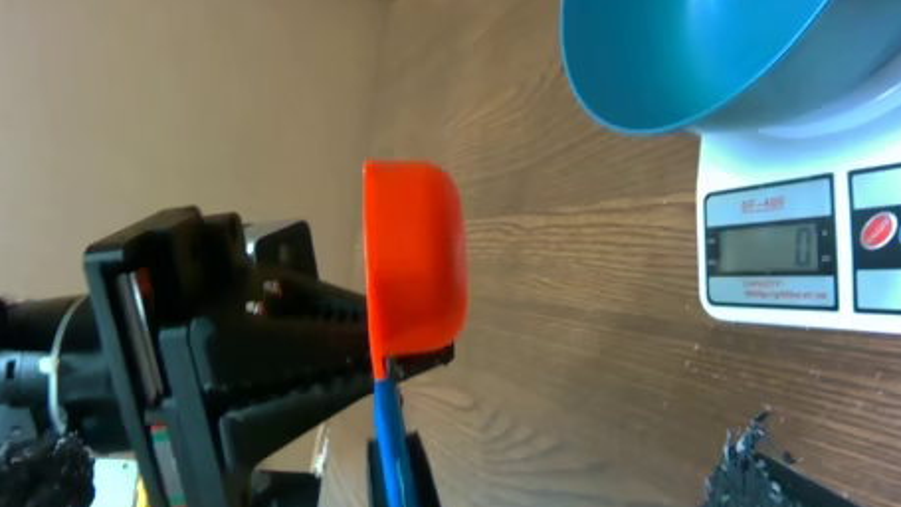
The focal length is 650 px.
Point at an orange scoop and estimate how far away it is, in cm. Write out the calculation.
Location: (412, 226)
Endpoints: (411, 163), (419, 353)
Span in pixels = sqrt((419 - 411)**2 + (353 - 163)**2) = 190 px
Real span ~ 5.5 cm
Distance from the camera = focal length * real span / span in pixels = 650 * 5.5 / 190 = 18.8 cm
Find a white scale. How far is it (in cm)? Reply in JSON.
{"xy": [870, 222], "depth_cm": 24.4}
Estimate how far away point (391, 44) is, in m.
0.976
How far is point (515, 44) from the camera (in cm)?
59.0
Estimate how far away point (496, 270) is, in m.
0.559
